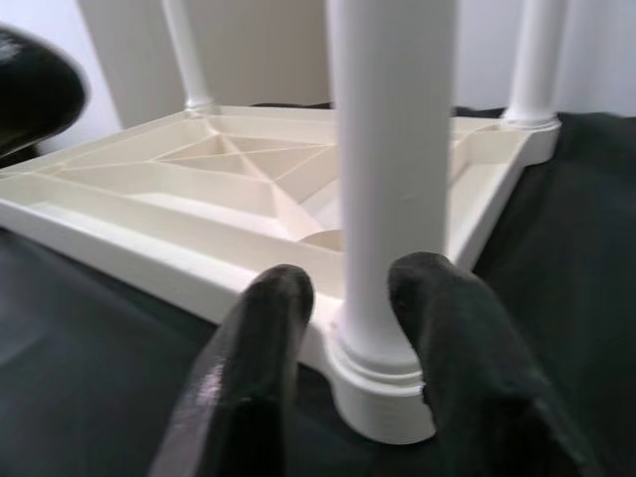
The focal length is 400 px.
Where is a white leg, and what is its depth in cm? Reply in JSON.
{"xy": [392, 47], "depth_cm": 10.7}
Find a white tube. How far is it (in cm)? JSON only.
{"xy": [531, 109], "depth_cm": 36.1}
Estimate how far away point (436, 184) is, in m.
0.125
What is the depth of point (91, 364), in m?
0.202
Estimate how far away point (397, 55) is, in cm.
10.8
